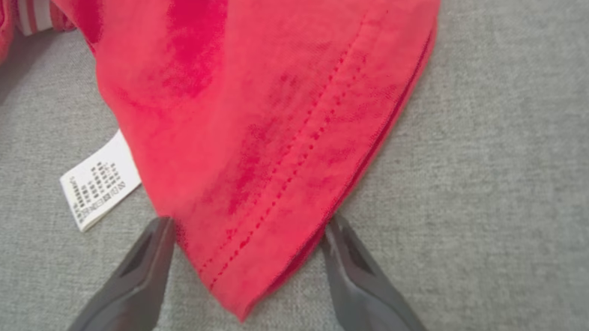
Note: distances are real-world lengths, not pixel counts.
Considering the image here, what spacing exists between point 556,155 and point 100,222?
0.13 m

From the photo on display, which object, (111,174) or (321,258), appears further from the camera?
(111,174)

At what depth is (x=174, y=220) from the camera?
0.347 ft

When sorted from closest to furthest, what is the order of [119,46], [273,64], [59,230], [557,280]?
[557,280] < [273,64] < [59,230] < [119,46]

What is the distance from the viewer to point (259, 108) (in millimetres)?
101

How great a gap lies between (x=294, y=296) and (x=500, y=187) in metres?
0.06

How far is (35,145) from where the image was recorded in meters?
0.14

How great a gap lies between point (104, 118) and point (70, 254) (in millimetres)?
54

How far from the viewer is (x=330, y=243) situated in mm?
95

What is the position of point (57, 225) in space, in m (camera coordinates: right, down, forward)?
(-0.086, 0.021, 0.125)

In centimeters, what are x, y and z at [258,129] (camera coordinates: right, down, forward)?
(-1.0, -1.0, 10.1)

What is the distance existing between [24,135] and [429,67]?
0.524 ft

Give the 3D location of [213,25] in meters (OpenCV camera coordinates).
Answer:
(-0.030, -0.051, 0.140)

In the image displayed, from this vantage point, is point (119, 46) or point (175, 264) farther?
point (119, 46)

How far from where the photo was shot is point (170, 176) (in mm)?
117

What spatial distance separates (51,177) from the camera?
0.441 ft

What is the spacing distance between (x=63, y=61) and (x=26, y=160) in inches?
2.06

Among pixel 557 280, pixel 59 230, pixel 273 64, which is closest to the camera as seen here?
pixel 557 280

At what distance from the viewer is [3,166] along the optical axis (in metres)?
0.15

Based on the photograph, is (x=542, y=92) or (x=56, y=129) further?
(x=56, y=129)

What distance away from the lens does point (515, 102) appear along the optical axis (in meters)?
0.10

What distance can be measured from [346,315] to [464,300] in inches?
1.07

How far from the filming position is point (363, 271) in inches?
3.38
